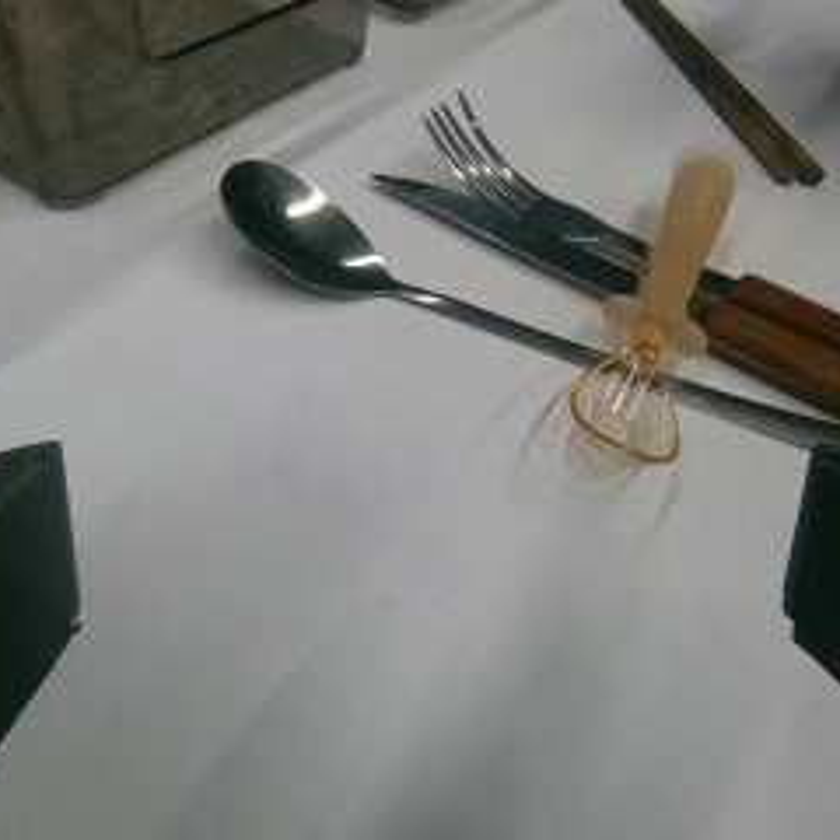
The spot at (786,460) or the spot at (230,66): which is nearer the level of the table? The spot at (786,460).
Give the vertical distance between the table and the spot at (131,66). Roughly 1.4 inches.
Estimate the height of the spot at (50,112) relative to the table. Roughly 1.1 inches.
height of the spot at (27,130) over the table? Roughly 0.9 inches.
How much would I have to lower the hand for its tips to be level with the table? Roughly 1.8 inches.
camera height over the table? Roughly 5.4 inches.
